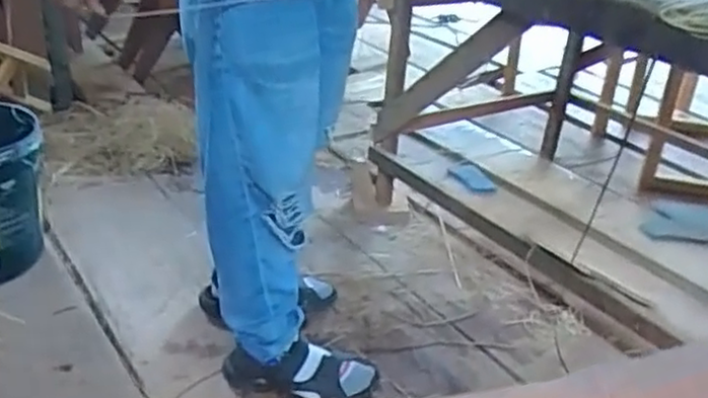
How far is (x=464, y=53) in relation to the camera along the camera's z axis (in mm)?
1556

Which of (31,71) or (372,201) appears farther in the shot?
(31,71)

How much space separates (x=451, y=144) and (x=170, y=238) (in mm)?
1019

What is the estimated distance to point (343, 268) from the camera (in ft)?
5.49

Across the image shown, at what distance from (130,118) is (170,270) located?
2.404 feet

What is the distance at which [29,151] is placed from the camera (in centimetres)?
153.1

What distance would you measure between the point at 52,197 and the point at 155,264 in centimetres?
43.0

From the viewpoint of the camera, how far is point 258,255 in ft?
4.03

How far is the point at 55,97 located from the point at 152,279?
3.139 feet

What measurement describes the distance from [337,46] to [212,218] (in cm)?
37.9

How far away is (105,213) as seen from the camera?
6.258ft

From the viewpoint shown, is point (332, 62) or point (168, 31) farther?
point (168, 31)

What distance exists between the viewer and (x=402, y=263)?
1755 millimetres

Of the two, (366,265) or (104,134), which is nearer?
(366,265)

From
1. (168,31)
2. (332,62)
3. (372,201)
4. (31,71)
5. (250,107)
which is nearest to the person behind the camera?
(250,107)

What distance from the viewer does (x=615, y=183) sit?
2.21 m

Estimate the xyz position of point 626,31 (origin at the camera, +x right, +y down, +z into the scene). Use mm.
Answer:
(486, -299, 1264)

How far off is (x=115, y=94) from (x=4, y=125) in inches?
28.66

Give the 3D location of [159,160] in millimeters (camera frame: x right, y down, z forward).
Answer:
(-567, -113, 2119)

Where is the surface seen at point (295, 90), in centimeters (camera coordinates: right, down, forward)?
(-8.7, -16.2, 107.5)

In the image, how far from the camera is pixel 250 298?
1279 mm

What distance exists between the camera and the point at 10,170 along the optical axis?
1.51 m

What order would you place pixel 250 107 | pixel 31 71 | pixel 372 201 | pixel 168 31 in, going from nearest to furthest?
pixel 250 107 < pixel 372 201 < pixel 31 71 < pixel 168 31
